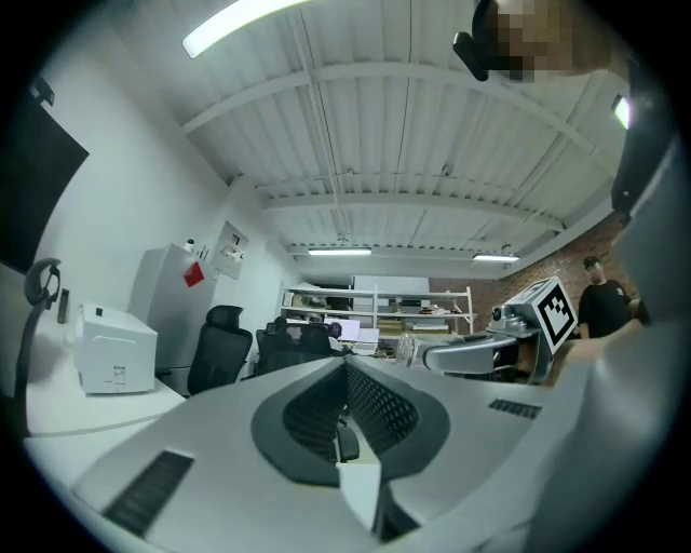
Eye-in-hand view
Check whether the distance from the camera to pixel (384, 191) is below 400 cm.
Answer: yes
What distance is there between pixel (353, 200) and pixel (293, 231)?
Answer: The straight-line distance between pixel (353, 200) and pixel (293, 231) is 237 cm.
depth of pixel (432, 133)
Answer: Pixel (432, 133) lies at roughly 173 cm from the camera.
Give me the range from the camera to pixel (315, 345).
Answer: From the viewpoint of this photo, pixel (315, 345) is 119 cm away.
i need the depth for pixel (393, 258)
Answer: In camera coordinates, pixel (393, 258) has a depth of 578 cm.
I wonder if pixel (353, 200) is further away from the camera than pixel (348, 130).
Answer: yes
